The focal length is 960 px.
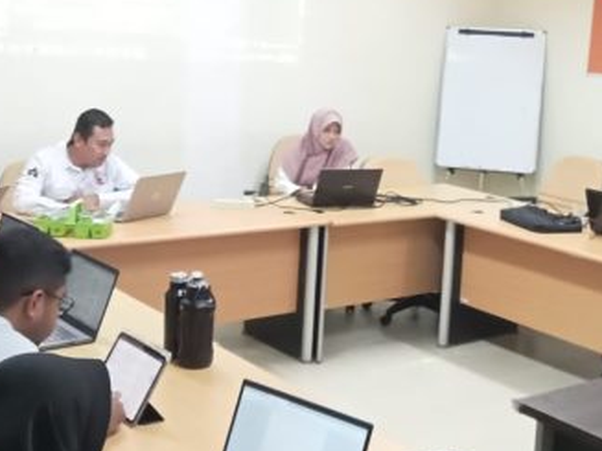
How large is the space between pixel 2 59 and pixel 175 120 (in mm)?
1030

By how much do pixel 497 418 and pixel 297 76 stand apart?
274 cm

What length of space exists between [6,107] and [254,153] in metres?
1.52

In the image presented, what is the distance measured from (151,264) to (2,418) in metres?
2.87

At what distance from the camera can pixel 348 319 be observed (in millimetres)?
5505

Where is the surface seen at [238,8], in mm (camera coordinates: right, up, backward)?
(-375, 1309, -5776)

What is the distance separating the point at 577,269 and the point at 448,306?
84 cm

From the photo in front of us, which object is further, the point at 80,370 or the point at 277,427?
the point at 277,427

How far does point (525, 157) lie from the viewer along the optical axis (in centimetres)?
645

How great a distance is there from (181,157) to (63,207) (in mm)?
1552

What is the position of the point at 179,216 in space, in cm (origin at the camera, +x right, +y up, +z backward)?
(-55, 5, -452)

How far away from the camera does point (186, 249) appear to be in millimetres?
4300

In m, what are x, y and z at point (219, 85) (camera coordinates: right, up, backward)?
(-0.48, 0.84, -5.81)

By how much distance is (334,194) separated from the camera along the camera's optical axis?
4.81 m

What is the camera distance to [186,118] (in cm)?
573

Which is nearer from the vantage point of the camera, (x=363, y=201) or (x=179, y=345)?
(x=179, y=345)

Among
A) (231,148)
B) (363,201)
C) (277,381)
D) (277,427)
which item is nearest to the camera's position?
(277,427)

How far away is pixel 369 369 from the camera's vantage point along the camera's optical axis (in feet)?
15.5

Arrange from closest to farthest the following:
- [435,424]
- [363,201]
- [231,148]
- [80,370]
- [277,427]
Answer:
[80,370] < [277,427] < [435,424] < [363,201] < [231,148]

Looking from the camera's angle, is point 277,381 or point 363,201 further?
point 363,201

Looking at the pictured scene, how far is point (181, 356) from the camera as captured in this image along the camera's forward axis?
2643mm

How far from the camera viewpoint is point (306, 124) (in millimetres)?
6158

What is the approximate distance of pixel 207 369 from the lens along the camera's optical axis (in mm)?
2650
